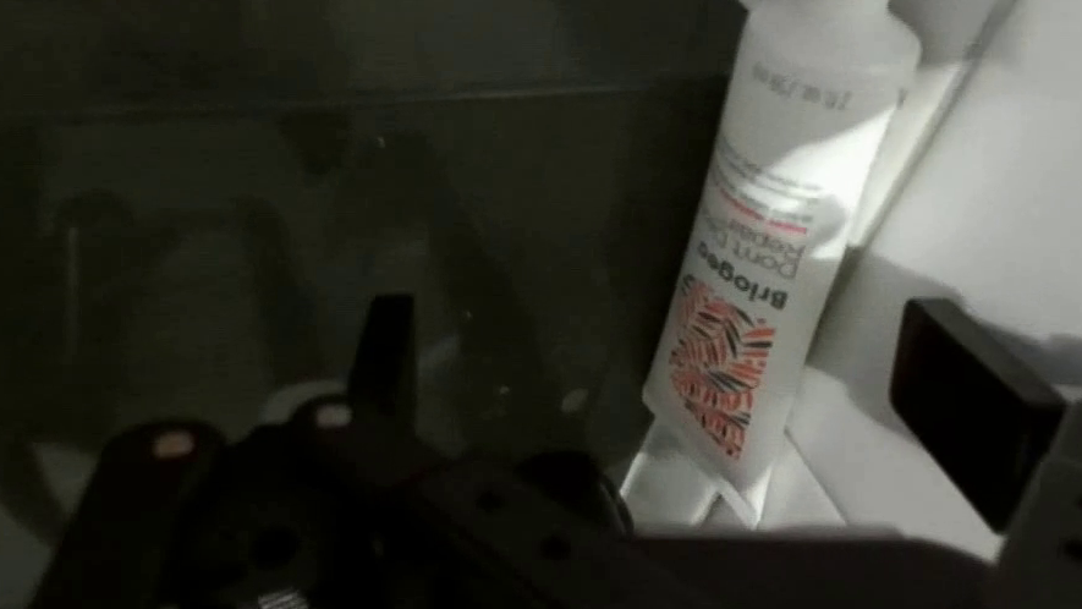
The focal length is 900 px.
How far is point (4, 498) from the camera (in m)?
0.190
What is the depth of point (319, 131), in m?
0.154
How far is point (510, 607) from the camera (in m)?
0.079
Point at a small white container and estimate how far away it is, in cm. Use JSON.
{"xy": [831, 51], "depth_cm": 14.5}
